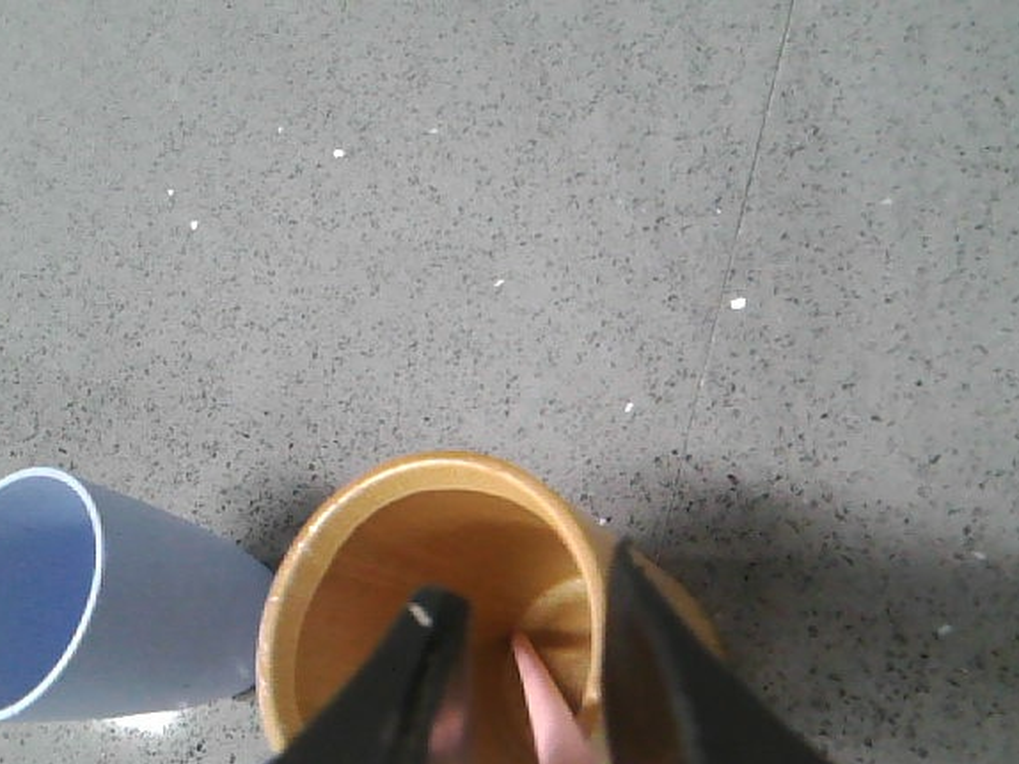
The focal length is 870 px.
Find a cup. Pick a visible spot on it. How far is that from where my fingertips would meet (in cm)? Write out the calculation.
Where the fingertips would meet: at (537, 646), depth ≈ 11.7 cm
Cup: at (100, 604), depth ≈ 25.4 cm
Forward = object depth − fingertip depth = 25.4 − 11.7 = 13.7 cm
Right of the fingertips ≈ -12.2 cm
Down from the fingertips ≈ 2.5 cm
Straight-line distance = √(forward² + right² + down²) = √(13.7² + (-12.2)² + 2.5²) = 18.5 cm
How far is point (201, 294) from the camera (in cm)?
44.2
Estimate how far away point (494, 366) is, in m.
0.355
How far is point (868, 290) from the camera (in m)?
0.305
